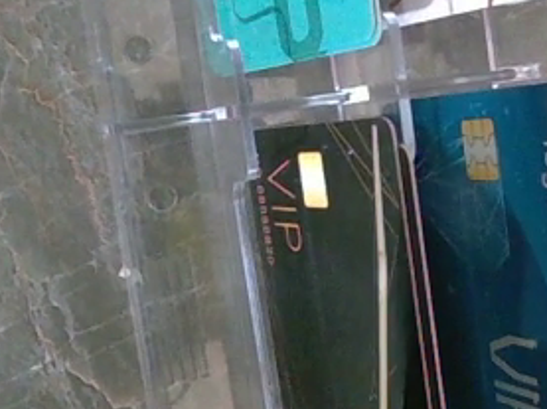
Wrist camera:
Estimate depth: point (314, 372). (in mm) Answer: 157
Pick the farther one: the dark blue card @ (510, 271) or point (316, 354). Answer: point (316, 354)
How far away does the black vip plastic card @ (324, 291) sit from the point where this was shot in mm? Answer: 150
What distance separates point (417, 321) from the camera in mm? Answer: 126
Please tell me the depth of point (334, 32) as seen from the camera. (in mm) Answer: 136
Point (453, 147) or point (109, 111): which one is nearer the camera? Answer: point (453, 147)
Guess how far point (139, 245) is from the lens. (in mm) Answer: 198
